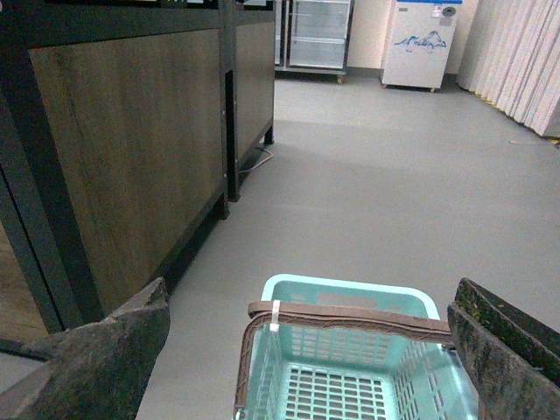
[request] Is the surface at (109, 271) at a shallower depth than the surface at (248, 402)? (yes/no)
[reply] No.
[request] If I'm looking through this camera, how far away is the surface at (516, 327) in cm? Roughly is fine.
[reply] Roughly 7 cm.
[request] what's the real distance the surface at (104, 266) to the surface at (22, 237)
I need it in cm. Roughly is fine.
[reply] Roughly 12 cm in a straight line.
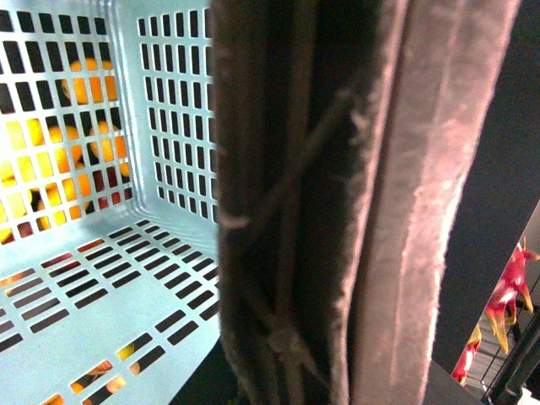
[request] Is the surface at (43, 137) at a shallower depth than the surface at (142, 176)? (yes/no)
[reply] Yes.
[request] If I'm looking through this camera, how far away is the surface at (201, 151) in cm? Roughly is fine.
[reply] Roughly 31 cm.
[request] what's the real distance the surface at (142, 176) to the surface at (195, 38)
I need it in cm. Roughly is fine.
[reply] Roughly 15 cm in a straight line.
